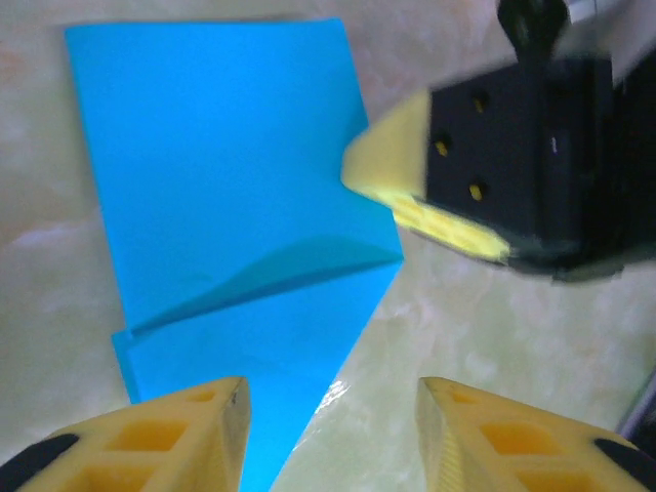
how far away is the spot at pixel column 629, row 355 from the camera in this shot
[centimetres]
~30.7 centimetres
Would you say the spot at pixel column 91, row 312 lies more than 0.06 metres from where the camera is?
yes
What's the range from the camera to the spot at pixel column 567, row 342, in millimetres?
~267 millimetres
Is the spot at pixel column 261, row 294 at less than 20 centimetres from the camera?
yes
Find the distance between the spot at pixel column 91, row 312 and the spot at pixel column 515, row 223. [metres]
~0.135 metres
